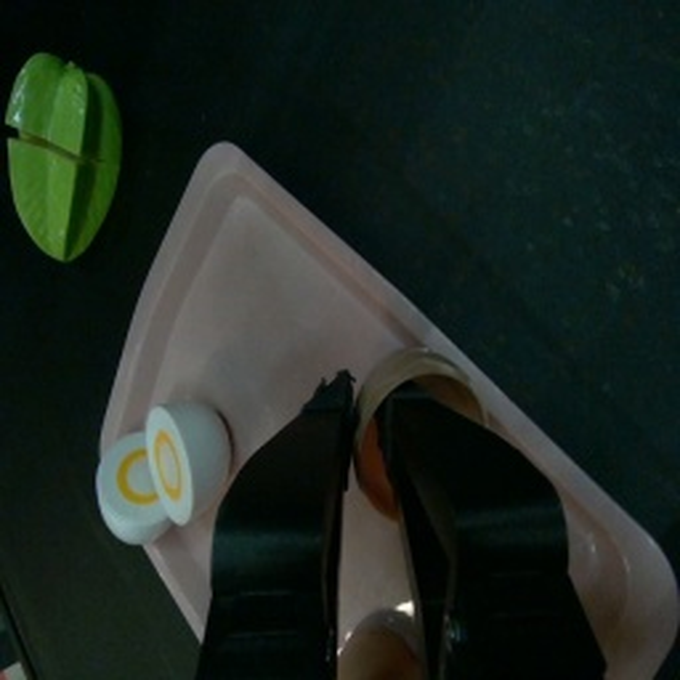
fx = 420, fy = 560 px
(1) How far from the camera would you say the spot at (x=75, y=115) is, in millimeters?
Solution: 203 mm
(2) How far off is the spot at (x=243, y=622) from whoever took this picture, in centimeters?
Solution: 7 cm
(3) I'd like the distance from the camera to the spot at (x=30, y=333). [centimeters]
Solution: 28 cm
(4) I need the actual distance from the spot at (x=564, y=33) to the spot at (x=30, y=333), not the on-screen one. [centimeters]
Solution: 33 cm
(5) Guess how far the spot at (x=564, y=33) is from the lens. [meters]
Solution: 0.14 m
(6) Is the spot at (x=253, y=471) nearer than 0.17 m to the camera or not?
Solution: yes
